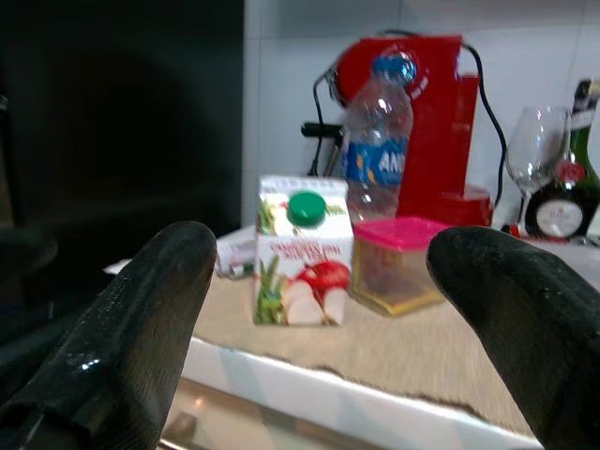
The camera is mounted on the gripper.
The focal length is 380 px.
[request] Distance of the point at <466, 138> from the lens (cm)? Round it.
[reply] approximately 52 centimetres
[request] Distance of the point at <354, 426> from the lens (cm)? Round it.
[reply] approximately 23 centimetres
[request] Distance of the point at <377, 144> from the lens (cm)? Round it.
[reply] approximately 35 centimetres
